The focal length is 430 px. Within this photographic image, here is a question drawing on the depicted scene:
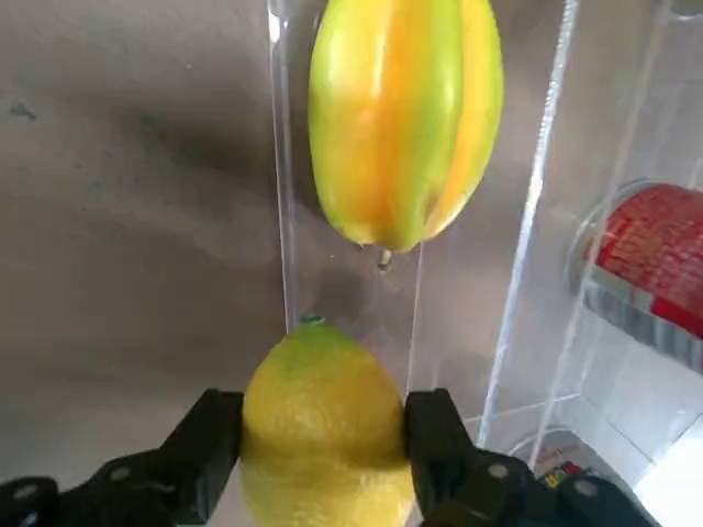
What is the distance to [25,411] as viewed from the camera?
0.646ft

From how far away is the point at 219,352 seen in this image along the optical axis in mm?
215

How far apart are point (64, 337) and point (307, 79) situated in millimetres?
155

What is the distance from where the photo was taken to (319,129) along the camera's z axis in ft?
0.458

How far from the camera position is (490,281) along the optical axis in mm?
251

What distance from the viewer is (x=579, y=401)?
13.15 inches

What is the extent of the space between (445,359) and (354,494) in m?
0.161

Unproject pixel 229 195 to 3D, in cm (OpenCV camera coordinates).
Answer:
(-5.4, -3.1, 18.4)

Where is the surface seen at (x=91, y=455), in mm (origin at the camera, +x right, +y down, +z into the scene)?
(-136, 97, 218)

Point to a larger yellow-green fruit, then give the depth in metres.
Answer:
[405, 121], 0.130 metres

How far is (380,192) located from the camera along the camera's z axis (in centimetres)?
14.6

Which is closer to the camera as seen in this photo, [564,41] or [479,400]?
[564,41]

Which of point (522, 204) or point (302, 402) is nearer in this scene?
point (302, 402)

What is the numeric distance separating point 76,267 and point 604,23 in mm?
266

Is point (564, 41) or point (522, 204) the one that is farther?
point (522, 204)

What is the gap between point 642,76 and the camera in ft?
0.726

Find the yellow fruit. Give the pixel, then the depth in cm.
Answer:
(322, 424), 11.8 cm

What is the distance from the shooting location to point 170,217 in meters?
0.180

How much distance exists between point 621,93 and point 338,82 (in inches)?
6.91
